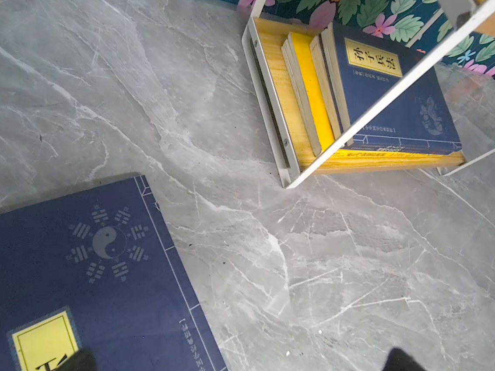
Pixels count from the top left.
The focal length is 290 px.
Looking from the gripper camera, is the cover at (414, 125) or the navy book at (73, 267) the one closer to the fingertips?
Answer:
the navy book
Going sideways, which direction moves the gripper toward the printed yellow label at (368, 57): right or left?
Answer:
right
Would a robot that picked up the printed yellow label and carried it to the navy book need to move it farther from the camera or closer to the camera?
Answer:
closer
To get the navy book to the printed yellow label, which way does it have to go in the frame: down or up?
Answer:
up
